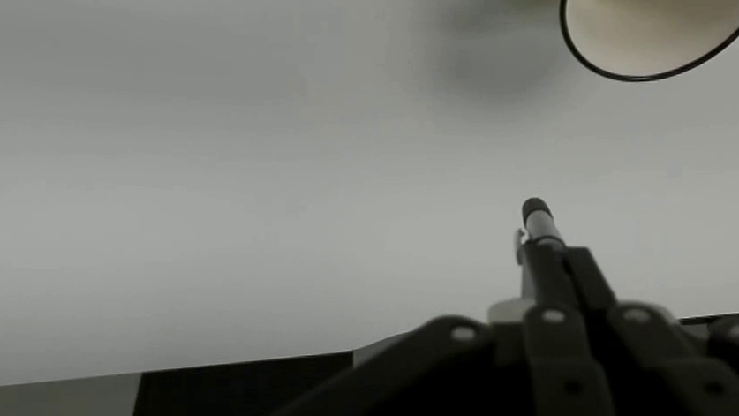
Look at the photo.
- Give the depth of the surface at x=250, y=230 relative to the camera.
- Roughly 54.5 cm
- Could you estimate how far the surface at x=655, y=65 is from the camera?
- Roughly 31.7 cm
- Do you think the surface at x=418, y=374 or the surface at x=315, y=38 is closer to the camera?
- The surface at x=418, y=374
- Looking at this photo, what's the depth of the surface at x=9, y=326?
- Roughly 64.2 cm
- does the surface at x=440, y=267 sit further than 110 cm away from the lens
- Nope
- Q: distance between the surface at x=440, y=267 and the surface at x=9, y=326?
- Roughly 40.2 cm
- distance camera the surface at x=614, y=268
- Roughly 60.9 cm
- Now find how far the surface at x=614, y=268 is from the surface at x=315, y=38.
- Roughly 37.7 cm
